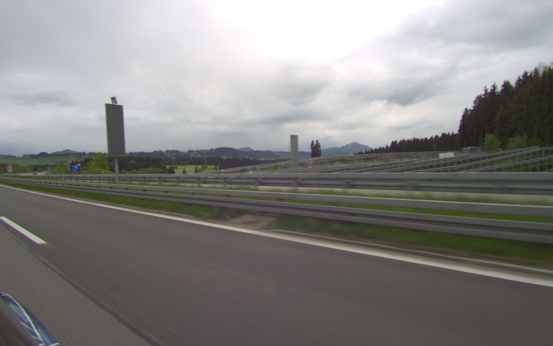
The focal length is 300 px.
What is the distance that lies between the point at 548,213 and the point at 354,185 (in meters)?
5.31

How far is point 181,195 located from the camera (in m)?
11.3

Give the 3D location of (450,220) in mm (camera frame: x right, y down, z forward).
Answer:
(3163, 846, 5602)

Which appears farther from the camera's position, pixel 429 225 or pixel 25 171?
pixel 25 171

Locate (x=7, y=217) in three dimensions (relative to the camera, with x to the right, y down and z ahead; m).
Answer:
(-9.74, 1.56, 10.64)

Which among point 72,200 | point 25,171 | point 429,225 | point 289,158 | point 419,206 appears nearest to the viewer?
point 429,225

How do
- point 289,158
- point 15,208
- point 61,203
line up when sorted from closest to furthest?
point 15,208, point 61,203, point 289,158

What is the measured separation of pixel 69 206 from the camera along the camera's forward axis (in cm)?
1480

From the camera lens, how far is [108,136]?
18.4m

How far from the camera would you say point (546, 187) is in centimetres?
689

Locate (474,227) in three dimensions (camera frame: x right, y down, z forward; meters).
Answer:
(3.42, 0.90, 5.33)

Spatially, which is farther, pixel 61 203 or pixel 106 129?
pixel 106 129

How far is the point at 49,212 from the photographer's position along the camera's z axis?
39.5ft

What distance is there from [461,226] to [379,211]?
1432mm

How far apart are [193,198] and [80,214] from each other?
4.81 m

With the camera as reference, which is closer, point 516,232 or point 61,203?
point 516,232

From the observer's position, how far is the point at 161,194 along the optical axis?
39.9ft

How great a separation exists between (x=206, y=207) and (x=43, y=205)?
415 inches

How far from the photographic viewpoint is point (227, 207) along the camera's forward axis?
31.5ft

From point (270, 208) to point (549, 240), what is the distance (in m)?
5.64

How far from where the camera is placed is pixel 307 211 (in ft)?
24.8

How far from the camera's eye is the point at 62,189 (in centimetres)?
2207

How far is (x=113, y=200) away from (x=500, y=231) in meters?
15.4
